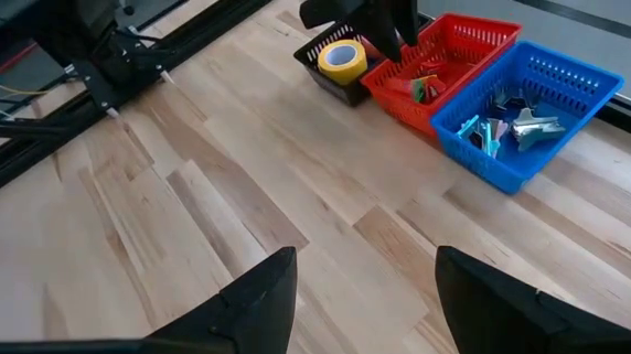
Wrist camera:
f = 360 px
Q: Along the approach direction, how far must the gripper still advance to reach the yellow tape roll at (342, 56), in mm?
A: 414 millimetres.
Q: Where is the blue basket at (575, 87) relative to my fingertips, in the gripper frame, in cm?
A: Right by 23.7 centimetres / up by 3.4 centimetres / forward by 29.3 centimetres.
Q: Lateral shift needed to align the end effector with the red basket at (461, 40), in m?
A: Right by 0.146 metres.
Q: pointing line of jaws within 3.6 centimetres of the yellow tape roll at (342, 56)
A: No.
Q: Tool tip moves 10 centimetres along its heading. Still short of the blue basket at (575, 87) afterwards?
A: Yes.
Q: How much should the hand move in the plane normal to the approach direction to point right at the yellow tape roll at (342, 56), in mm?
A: Left by 5 millimetres / up by 65 millimetres.
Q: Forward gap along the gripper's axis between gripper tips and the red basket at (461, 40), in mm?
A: 399 millimetres.
